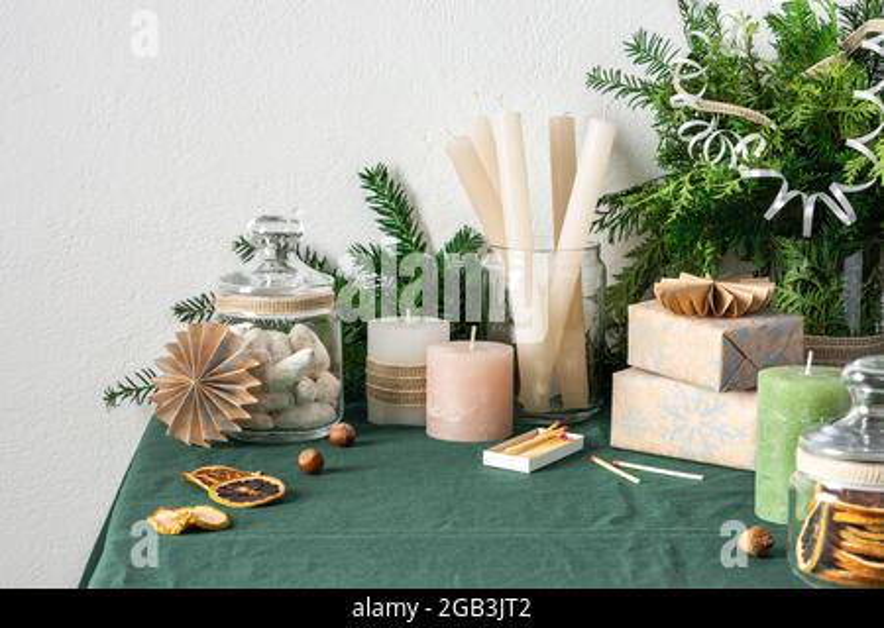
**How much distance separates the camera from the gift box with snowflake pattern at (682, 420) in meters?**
1.55

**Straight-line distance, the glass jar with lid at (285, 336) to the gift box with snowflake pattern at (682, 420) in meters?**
0.32

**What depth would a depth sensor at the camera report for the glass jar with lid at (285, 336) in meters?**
1.61

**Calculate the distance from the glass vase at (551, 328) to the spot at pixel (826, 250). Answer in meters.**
0.23

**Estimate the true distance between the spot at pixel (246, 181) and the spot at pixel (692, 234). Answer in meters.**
0.40

